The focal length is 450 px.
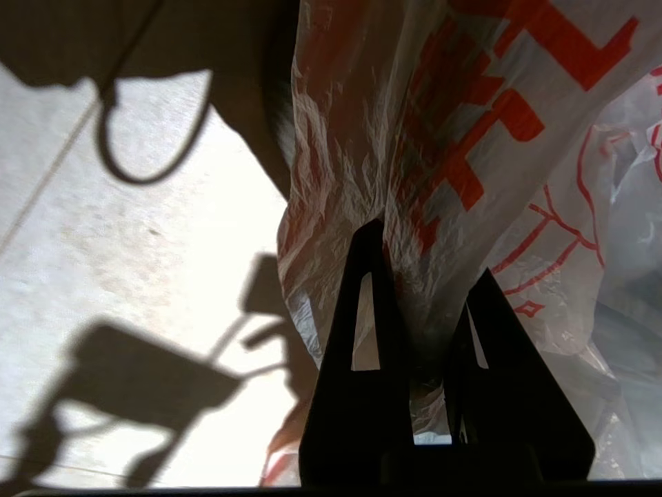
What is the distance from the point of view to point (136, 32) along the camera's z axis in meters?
0.31

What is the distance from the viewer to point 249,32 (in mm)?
327

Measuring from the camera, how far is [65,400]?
1.366ft

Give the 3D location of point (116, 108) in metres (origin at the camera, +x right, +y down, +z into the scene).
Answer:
(-0.147, -0.097, 0.326)

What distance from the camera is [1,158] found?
32.0 cm

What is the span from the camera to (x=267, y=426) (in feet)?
1.68

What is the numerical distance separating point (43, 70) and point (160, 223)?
124mm

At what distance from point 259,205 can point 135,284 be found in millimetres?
121

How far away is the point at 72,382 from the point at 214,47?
30.7 centimetres

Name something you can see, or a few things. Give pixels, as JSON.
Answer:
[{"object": "full trash bag", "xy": [549, 208]}]

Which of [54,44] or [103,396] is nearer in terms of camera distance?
[54,44]

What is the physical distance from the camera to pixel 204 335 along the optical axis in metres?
0.43

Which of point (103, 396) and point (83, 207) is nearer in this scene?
point (83, 207)

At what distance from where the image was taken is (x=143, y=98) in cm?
32.8

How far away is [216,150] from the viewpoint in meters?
0.36

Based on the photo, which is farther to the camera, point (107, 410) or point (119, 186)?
point (107, 410)

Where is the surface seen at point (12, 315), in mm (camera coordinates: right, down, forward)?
(-244, 51, 369)

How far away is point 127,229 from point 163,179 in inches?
1.97
